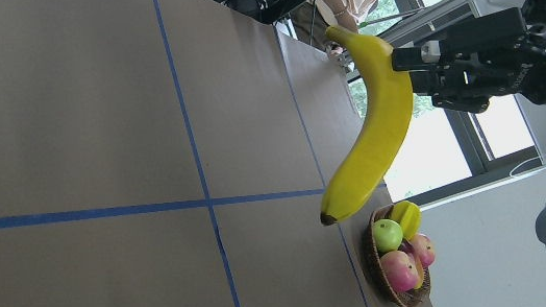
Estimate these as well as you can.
How far would I have to move to get from the basket at <407, 300> to the apple at <387, 231> in a straight line? -> about 0.163 m
Does the apple at <387, 231> measure wider than 0.03 m across? -> yep
Estimate how far from the lens the apple at <387, 231> is. -> about 1.048 m
